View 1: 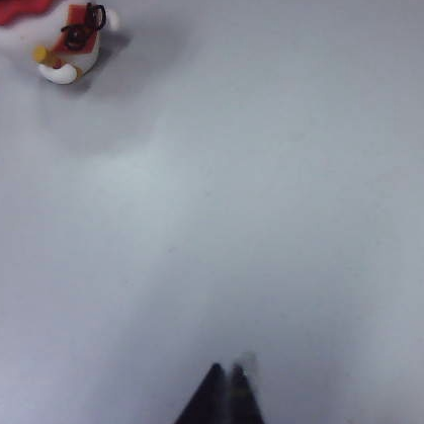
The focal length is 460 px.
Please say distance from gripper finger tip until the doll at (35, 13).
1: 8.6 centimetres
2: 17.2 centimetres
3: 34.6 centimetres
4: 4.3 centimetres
2
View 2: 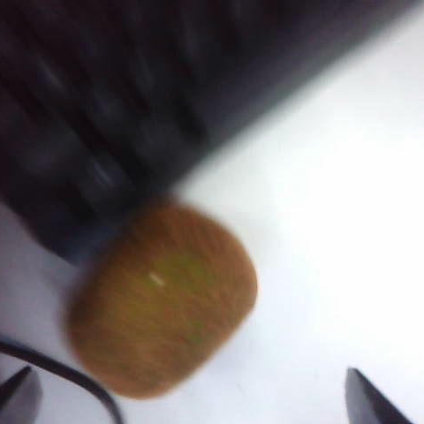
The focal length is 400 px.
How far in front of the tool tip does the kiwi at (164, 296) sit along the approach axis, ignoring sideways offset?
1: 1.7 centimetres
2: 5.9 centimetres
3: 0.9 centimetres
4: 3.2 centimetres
4
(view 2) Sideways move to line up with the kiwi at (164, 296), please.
1.1 centimetres to the left
